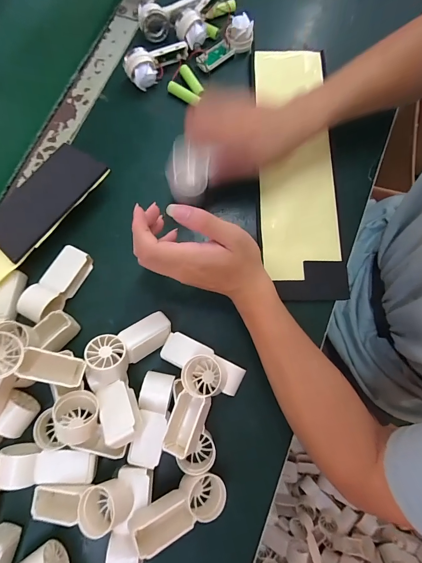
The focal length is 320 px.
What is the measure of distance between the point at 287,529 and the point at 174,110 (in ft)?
2.600

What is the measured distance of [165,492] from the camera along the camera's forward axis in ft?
1.051

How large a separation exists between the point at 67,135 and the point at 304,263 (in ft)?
1.180

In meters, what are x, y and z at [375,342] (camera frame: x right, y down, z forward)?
(0.234, 0.087, 0.448)

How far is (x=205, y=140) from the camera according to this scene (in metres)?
0.345

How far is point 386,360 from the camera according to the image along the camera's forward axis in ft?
1.483

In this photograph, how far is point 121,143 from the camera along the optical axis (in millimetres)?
419

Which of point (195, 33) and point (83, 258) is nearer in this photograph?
point (83, 258)

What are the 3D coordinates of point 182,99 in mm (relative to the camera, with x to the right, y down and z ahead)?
(-40, -254, 440)

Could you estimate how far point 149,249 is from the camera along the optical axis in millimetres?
275

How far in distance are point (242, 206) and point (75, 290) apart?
0.230m

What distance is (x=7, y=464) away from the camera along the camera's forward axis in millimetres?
306

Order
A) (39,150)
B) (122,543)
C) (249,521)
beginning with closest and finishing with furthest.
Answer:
(122,543)
(249,521)
(39,150)

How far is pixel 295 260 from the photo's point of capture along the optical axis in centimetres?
40.1

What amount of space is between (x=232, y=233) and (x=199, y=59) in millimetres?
298

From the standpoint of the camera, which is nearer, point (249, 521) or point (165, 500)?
point (165, 500)

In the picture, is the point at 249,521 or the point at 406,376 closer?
the point at 249,521

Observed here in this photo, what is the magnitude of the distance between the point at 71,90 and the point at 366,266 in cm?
49.6

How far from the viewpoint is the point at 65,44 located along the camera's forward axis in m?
0.500

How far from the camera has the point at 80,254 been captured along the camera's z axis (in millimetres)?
368

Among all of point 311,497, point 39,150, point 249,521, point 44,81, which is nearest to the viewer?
point 249,521

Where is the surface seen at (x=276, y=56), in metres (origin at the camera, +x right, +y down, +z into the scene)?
(0.099, -0.338, 0.475)

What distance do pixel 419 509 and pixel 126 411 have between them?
258 mm
